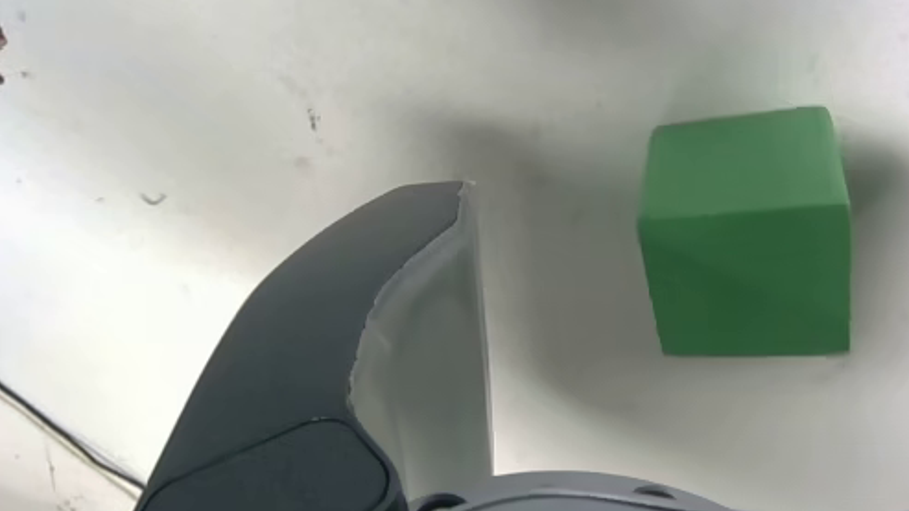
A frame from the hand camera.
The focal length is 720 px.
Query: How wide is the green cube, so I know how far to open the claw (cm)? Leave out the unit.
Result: 3.9
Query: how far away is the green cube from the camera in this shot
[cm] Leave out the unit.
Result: 14.0
